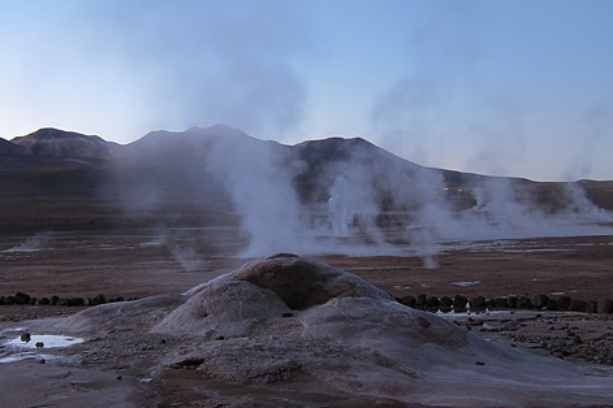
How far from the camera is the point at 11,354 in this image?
724 cm

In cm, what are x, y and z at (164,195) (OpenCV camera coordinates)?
(-1573, -93, 7891)

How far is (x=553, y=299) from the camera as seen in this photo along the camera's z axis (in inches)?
464

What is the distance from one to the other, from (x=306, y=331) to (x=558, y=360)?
257 cm

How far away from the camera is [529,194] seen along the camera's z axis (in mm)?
76381

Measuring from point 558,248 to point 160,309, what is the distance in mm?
20713

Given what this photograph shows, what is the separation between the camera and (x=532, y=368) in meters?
6.91

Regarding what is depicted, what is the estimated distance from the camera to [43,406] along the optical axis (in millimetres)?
5142

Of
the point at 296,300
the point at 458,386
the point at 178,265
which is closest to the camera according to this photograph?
the point at 458,386

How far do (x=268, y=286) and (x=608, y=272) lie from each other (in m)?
11.5

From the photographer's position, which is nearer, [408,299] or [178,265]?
[408,299]

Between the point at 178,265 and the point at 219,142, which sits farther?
the point at 219,142

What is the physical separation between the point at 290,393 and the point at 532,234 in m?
32.7

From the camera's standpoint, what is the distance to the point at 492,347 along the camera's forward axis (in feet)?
24.1

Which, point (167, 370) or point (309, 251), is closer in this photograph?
point (167, 370)

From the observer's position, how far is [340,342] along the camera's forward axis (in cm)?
671

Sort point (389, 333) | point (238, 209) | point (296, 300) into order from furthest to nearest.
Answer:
1. point (238, 209)
2. point (296, 300)
3. point (389, 333)

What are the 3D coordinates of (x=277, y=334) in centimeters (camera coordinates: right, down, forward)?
(-29, 130, 713)

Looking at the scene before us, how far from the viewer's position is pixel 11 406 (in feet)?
16.9

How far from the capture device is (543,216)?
171 ft

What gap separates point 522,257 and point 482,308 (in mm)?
11278

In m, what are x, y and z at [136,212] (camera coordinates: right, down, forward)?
(-13.80, 0.69, 57.41)

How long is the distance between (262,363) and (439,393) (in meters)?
1.52
